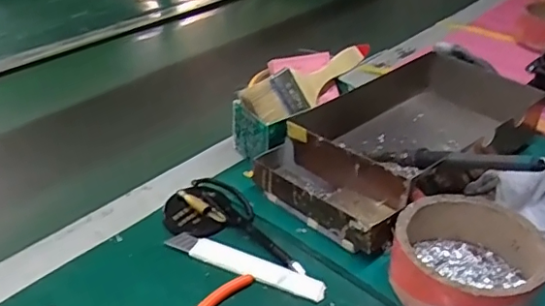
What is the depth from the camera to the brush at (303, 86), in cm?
65.4
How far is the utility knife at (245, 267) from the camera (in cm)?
50.3
